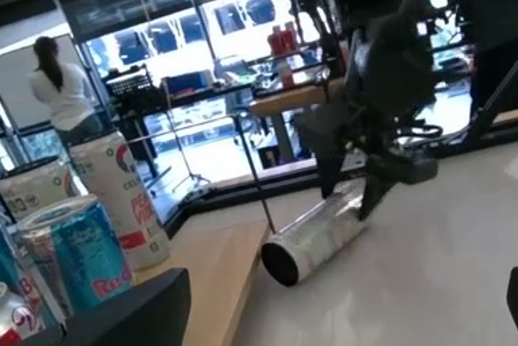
Would shoving the blue can at pixel (81,246) leftward bring it closer to the middle of the picture?
=> No
If the image were cropped to keep only x < width / 2, would the blue can at pixel (81,246) be cut out?
=> No
